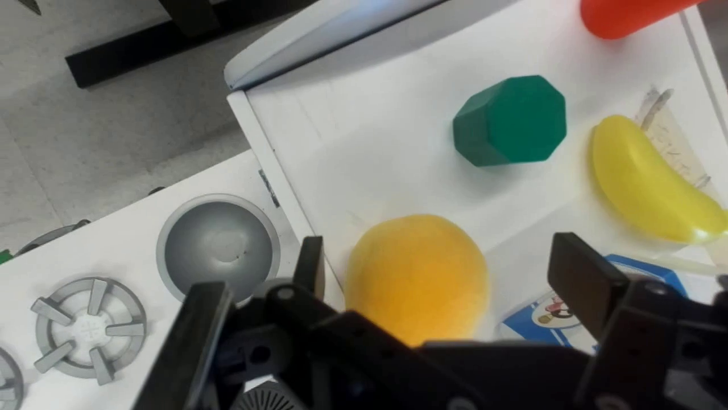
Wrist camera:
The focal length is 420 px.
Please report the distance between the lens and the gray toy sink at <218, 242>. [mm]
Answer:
Its depth is about 616 mm.
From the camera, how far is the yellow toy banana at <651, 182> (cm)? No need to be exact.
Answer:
Estimated at 21 cm.
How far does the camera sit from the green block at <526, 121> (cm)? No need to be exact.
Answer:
Around 18 cm.
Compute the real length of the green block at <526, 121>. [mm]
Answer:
About 53 mm, I think.
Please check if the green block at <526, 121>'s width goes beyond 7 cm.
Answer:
no
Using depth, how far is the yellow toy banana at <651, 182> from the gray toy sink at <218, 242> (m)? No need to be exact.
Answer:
About 0.55 m apart.
